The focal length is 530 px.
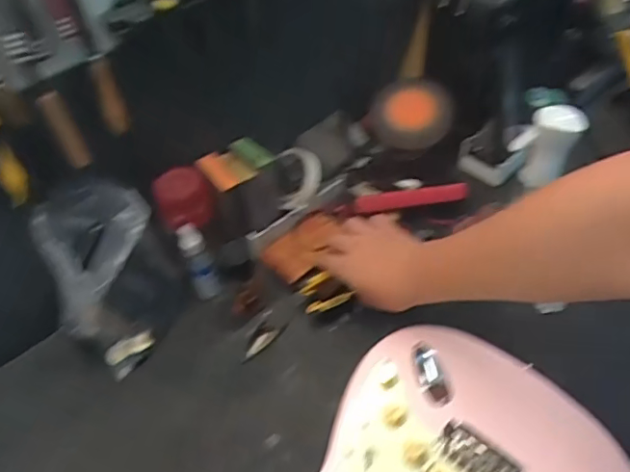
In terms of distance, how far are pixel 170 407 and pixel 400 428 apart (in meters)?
0.278

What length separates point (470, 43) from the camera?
81.0cm

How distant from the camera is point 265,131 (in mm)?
899

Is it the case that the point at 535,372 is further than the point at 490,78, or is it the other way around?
the point at 490,78

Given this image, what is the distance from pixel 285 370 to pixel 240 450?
106mm

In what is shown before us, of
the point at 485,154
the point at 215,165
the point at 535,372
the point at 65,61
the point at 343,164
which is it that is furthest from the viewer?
the point at 485,154

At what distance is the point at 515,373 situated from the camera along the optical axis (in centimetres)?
62.0

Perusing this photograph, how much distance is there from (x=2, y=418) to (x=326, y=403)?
385 mm

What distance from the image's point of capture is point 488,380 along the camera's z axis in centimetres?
60.9

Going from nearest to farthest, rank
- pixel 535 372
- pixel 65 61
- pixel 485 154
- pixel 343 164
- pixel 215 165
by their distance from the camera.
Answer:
pixel 65 61
pixel 535 372
pixel 215 165
pixel 343 164
pixel 485 154

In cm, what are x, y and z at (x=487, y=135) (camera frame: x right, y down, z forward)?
(28.3, -16.5, 87.4)

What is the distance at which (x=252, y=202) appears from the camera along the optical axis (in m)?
0.722

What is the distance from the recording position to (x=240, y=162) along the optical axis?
27.71 inches

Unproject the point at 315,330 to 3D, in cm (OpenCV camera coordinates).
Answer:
(0.1, 12.4, 70.0)

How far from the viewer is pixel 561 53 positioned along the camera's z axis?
3.019 feet

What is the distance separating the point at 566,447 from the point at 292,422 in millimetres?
304

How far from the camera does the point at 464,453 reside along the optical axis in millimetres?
543

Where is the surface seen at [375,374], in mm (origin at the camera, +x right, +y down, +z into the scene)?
(68, 156, 604)

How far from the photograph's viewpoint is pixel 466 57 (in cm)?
83.6

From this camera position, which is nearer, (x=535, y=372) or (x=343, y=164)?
(x=535, y=372)

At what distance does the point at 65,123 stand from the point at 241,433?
390 millimetres

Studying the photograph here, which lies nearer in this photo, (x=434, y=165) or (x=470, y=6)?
(x=470, y=6)

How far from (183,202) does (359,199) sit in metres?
0.252
